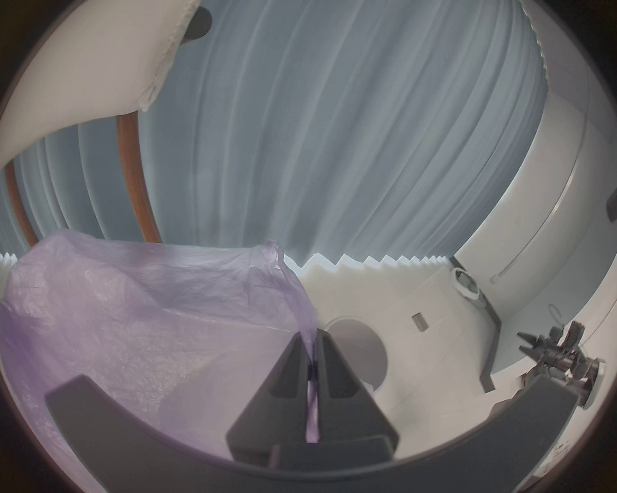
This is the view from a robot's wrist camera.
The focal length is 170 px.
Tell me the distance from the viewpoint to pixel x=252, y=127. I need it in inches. 15.1in.
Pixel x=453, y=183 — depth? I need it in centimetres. 74.7cm.
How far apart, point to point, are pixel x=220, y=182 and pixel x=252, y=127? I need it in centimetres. 17.9cm.
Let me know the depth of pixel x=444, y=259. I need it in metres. 1.650m.
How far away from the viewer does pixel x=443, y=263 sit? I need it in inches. 61.7in.
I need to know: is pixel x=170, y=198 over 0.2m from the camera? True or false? True.
